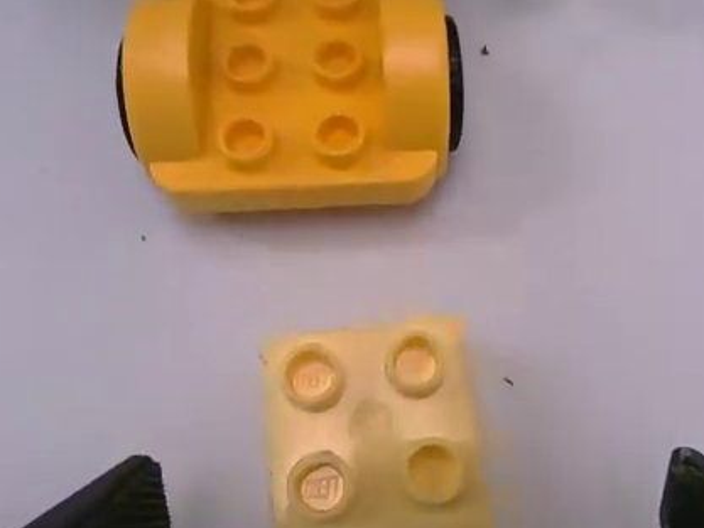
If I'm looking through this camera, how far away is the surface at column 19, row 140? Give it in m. Approx. 0.147 m
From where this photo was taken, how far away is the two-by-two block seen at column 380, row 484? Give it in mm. Approx. 98 mm
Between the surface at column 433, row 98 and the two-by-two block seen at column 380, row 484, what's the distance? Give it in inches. Approx. 2.5 in
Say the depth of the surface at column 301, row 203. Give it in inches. Approx. 4.9 in
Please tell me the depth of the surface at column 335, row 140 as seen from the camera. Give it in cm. Approx. 12.0 cm
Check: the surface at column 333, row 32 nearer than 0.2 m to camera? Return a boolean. True
